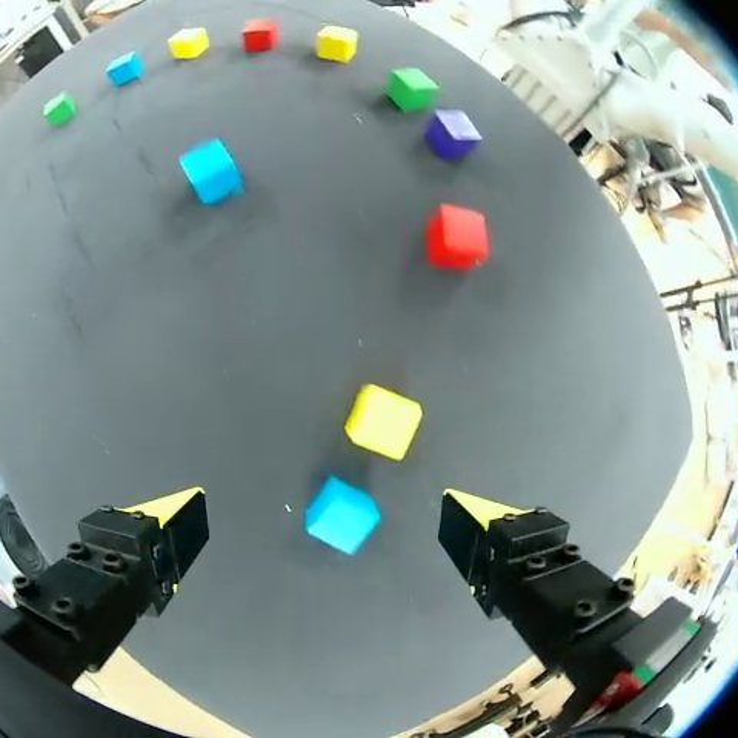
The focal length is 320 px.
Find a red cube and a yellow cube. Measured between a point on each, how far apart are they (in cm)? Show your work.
Red cube: pixel (455, 229), depth: about 16.9 cm
Yellow cube: pixel (385, 418), depth: about 16.4 cm
Offset across the image: about 12.0 cm
Depth offset = 16.9 - 16.4 = 0.5 cm
Distance = sqrt(offset across the image^2 + depth offset^2) = sqrt(12.0^2 + 0.5^2) = 12.0 cm
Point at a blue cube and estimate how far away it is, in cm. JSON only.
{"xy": [209, 168], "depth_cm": 16.7}
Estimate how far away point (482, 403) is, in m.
0.197
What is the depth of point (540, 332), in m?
0.199
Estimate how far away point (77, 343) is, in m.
0.190
